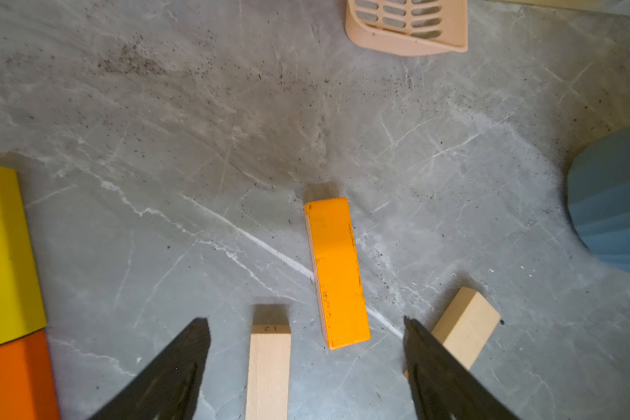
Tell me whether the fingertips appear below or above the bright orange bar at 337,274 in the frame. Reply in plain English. The fingertips appear below the bright orange bar at 337,274 in the frame.
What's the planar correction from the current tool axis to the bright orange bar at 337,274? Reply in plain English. The in-plane displacement from the gripper axis to the bright orange bar at 337,274 amounts to 2.4 centimeters to the right and 2.7 centimeters down.
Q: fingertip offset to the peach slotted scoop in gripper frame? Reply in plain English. To land the fingertips on the peach slotted scoop, translate the gripper 8.6 centimeters to the right, 11.9 centimeters up and 17.4 centimeters forward.
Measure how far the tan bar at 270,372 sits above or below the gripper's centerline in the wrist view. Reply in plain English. On the wrist cam picture, the tan bar at 270,372 is away from where the fingers aim, vertically, by 6.6 centimeters down.
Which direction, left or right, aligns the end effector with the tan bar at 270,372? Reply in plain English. The lateral correction needed for the tan bar at 270,372 is to the left.
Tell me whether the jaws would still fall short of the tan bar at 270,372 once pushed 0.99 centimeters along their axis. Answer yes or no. Yes
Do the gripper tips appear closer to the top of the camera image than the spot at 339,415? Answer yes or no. Yes.
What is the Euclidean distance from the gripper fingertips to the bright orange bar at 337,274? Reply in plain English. The gap from the gripper tips to the bright orange bar at 337,274 is around 6.9 centimeters.
